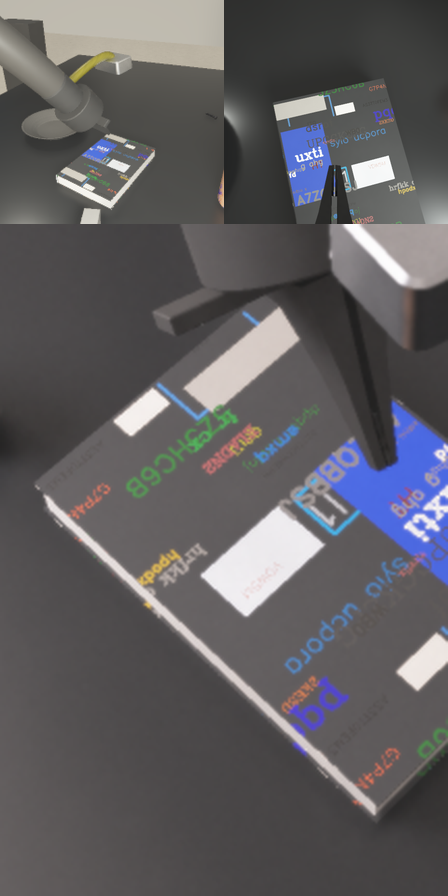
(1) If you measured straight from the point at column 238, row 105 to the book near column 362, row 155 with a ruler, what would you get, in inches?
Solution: 5.7
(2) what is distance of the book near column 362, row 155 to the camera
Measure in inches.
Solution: 6.5
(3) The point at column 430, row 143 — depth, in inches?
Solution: 7.6
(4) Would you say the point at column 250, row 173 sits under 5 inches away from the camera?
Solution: No.
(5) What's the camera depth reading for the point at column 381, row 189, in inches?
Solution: 6.4
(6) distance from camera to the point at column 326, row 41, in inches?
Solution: 8.0
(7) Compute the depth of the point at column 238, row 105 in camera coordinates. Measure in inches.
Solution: 7.3
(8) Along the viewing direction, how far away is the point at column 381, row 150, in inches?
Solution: 6.6
